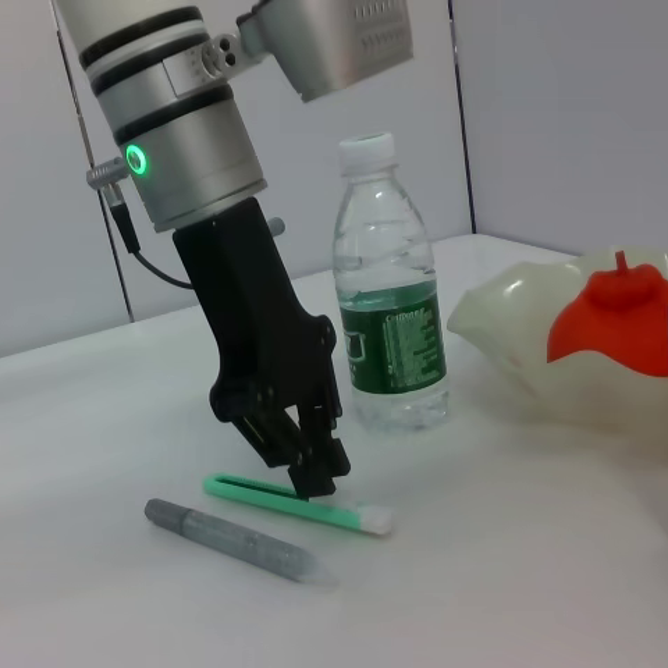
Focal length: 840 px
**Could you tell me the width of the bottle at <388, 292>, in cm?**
roughly 5.8 centimeters

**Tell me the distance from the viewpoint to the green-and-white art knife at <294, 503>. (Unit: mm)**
The depth is 449 millimeters.

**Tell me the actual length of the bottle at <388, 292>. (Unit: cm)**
It's about 17.6 centimeters long.

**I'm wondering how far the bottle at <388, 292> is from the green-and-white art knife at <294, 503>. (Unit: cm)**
~13.3 centimeters

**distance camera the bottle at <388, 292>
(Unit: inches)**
Depth: 19.2 inches.

